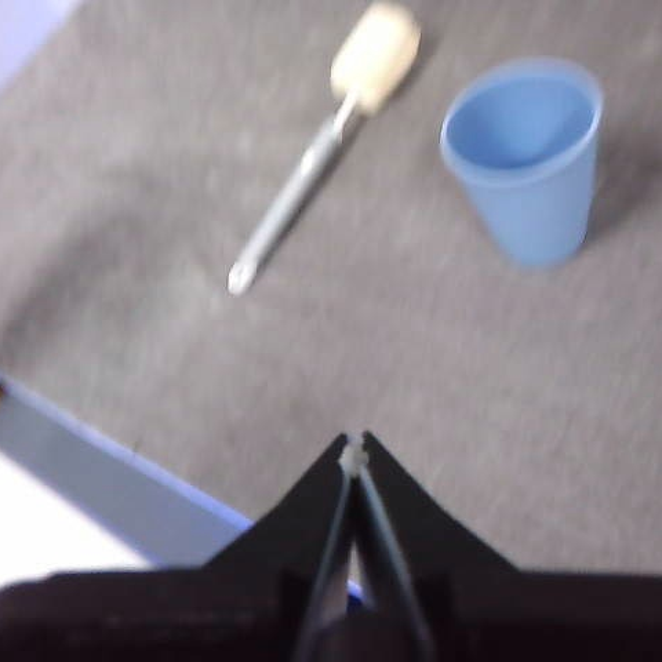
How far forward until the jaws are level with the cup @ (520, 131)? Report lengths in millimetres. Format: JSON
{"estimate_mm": 280}
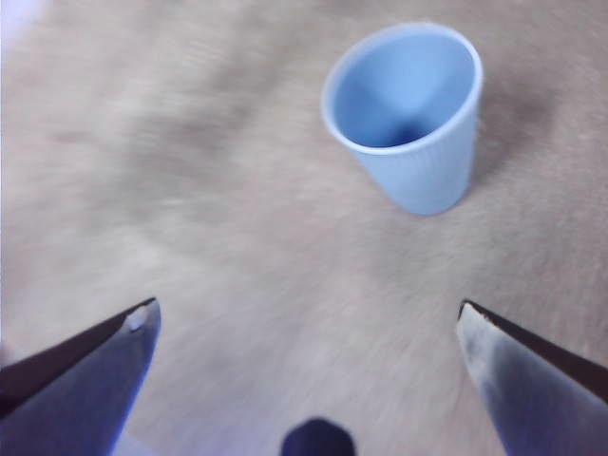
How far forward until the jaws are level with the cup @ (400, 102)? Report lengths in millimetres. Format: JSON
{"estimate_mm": 174}
